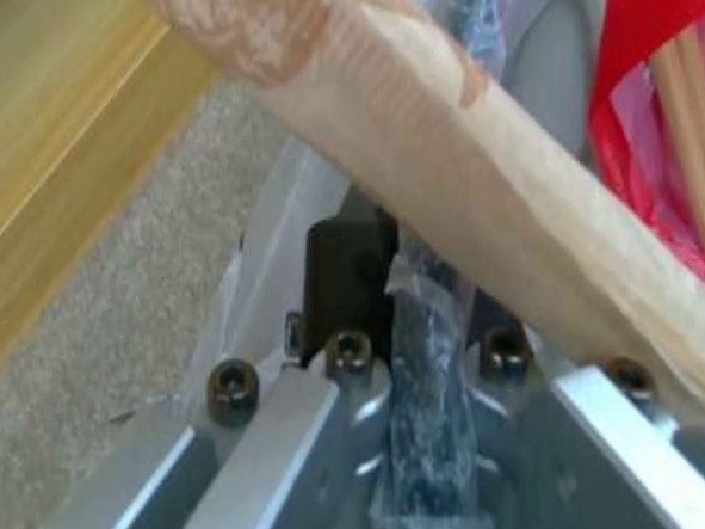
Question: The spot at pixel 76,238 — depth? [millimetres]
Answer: 510

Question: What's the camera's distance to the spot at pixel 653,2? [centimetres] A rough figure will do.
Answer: 13

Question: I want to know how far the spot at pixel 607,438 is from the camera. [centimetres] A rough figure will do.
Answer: 8

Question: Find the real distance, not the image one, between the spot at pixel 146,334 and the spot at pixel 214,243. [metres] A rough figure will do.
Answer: 0.09

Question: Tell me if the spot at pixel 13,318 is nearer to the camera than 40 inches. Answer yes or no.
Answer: Yes

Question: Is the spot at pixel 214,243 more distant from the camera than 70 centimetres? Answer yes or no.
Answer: No

